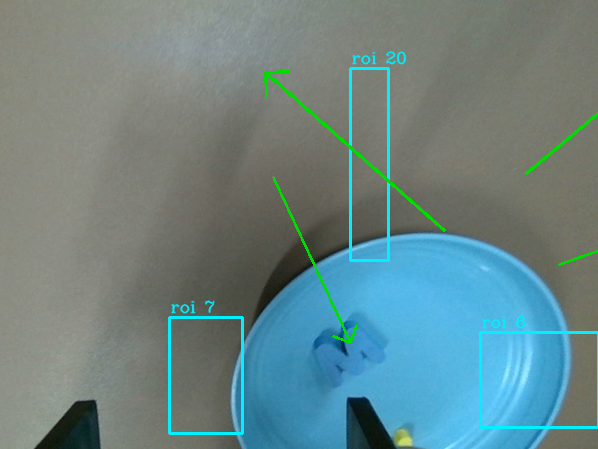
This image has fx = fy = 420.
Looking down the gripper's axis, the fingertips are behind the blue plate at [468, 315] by 0.089 m.
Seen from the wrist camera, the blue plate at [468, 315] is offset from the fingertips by 0.143 m to the right.
